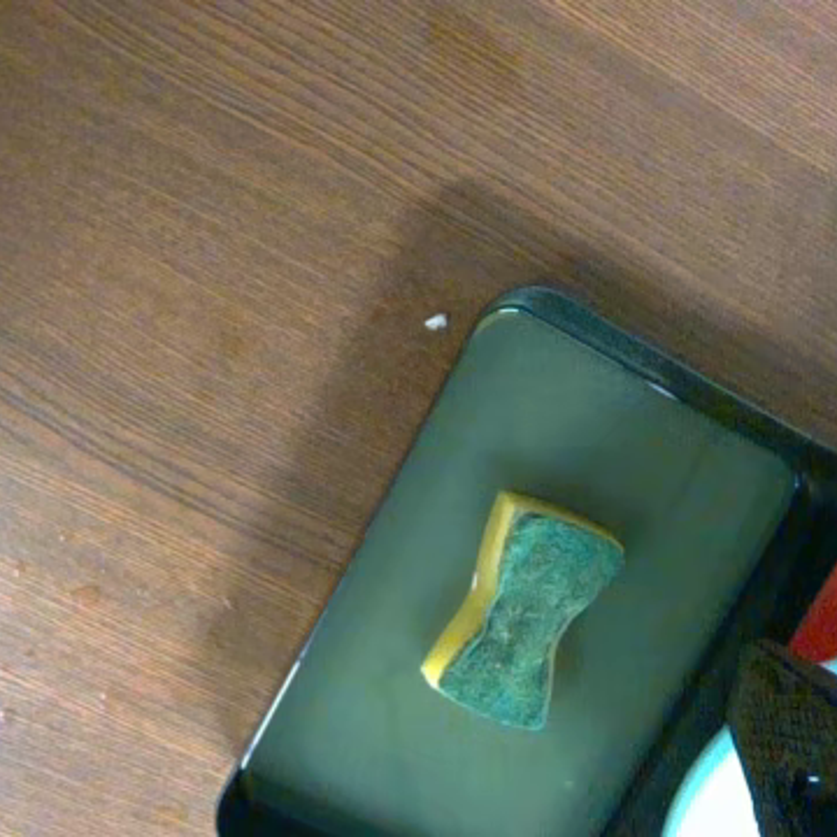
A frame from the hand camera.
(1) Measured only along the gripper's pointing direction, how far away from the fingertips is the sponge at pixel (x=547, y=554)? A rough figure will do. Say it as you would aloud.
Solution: One hundred ninety-four millimetres.
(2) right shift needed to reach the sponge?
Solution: Yes.
